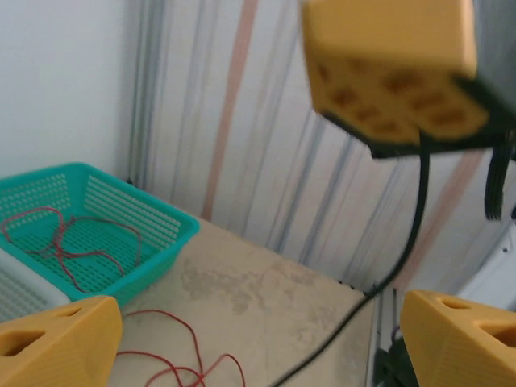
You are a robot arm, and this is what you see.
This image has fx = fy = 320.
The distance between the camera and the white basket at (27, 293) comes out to 40 centimeters.
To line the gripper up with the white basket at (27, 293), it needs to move 30 centimeters left.
